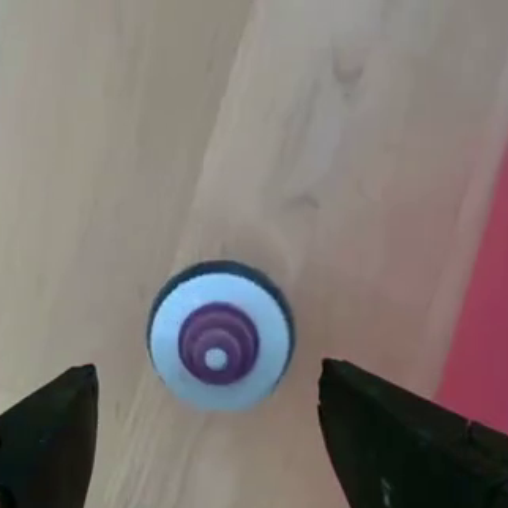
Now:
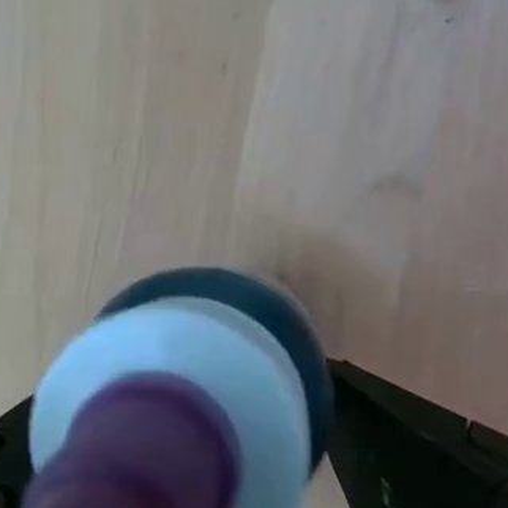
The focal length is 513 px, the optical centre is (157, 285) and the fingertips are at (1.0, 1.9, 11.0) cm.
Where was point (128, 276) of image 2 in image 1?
[114, 251]
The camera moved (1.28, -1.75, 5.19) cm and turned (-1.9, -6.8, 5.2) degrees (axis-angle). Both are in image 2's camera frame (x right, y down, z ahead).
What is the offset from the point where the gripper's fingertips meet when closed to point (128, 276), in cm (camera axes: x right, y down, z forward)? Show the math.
Same point in image 1: (114, 251)
Lens distortion: small
Without the rotation = (114, 251) rotated by (1.9, 6.8, -5.2) degrees = (171, 235)
Shift in x = 171 - 128 = 43 px
Pixels from centre = 171 - 157 = 14 px
Depth = (focal length * move right - pixels from centre * move ahead) / shift = (513 * 1.28 - 14 * 5.19) / 43 = (656.64 - 72.66) / 43 = 583.98 / 43 = 13.6 cm
Right of the camera = (x - centre x) * depth / focal length = (128 - 157) * 13.6 / 513 = -0.8 cm
Down from the camera = (y - centre y) * depth / focal length = (276 - 285) * 13.6 / 513 = -0.2 cm
Offset = (right, down, depth) - fingertips = (-0.8, -0.2, 13.6) - (1.0, 1.9, 11.0) = (-1.8, -2.1, 2.6) cm
Would the fingertips close on that exact spot? no
